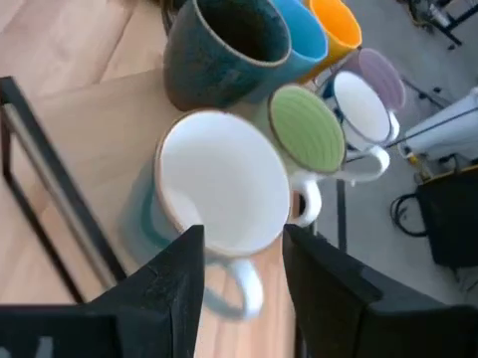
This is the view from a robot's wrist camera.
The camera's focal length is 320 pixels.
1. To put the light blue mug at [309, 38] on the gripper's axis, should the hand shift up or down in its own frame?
It's up.
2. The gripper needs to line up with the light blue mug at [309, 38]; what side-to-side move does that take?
Approximately 9.7cm right.
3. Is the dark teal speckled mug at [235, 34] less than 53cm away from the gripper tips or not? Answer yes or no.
yes
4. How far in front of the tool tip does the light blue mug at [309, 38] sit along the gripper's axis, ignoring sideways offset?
Around 31.3cm forward.
